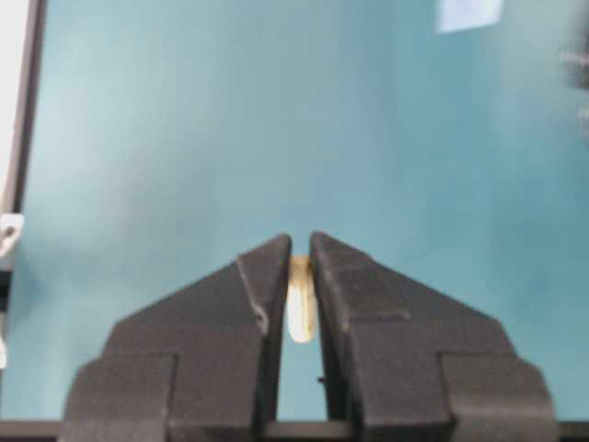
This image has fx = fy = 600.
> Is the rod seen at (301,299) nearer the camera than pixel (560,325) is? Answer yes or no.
yes
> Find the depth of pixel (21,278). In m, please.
0.288
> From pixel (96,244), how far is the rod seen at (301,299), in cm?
16.8
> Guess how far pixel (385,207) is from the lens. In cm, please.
26.6
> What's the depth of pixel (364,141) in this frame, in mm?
272
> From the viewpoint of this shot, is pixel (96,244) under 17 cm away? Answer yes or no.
no
